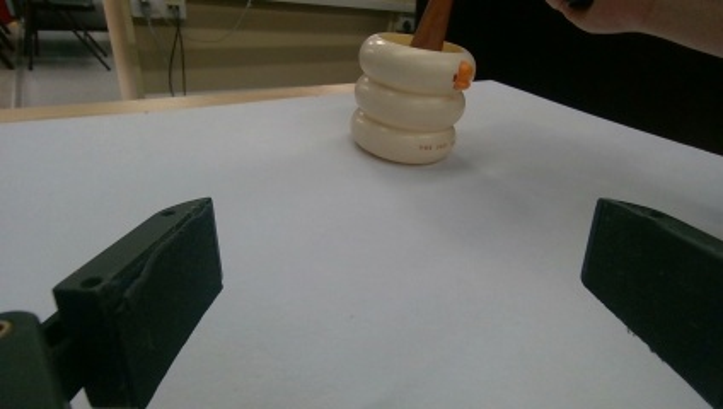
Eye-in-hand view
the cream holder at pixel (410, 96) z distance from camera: 31 centimeters
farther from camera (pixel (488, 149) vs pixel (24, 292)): pixel (488, 149)
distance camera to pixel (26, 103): 205 centimeters
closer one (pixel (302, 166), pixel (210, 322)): pixel (210, 322)
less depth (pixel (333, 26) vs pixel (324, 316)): pixel (324, 316)
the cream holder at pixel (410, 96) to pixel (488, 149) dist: 15 centimeters
